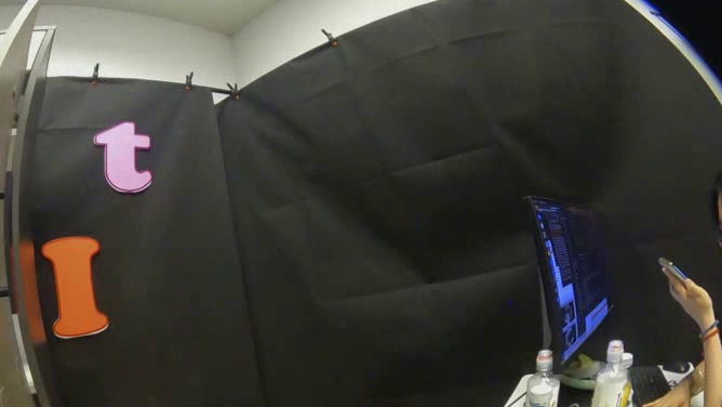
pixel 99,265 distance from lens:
77.6 cm.
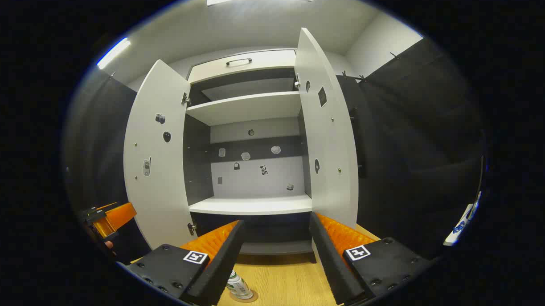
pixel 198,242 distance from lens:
8.3 cm.
